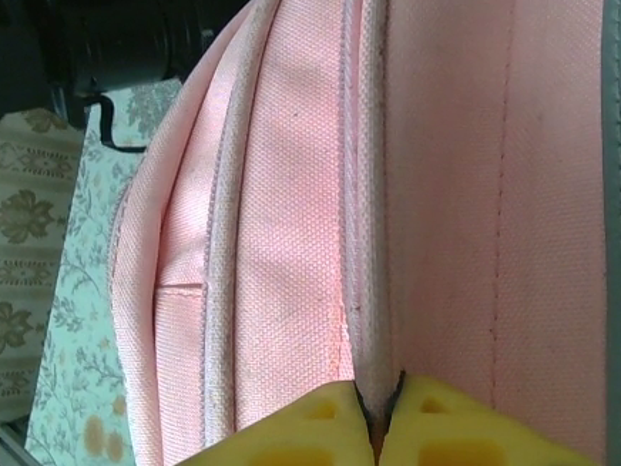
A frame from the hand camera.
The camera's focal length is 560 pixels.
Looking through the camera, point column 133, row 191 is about 147 millimetres away.
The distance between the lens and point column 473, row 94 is 111 millimetres.
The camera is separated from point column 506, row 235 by 110 millimetres.
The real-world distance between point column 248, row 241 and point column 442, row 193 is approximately 43 millimetres.
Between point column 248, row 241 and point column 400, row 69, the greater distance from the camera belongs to point column 248, row 241.
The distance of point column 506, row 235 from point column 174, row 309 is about 79 millimetres.
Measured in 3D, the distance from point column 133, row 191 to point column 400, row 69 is 79 millimetres.
